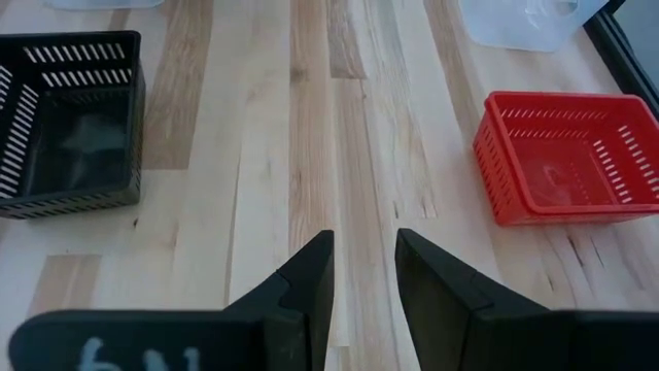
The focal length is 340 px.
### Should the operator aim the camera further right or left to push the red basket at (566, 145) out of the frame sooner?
Left

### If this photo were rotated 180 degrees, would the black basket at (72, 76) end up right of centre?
Yes

